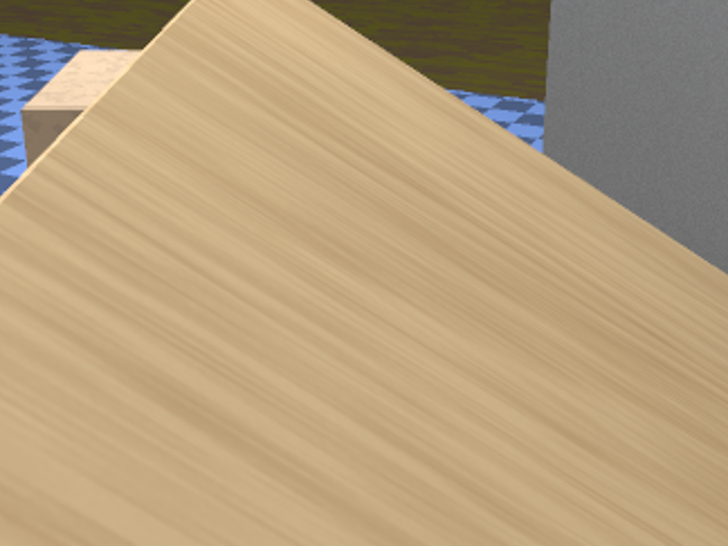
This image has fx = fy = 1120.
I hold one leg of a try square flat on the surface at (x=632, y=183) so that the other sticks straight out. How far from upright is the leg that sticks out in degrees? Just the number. 90
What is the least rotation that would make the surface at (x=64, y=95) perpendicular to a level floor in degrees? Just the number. 89
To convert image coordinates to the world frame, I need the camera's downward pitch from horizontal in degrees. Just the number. 26
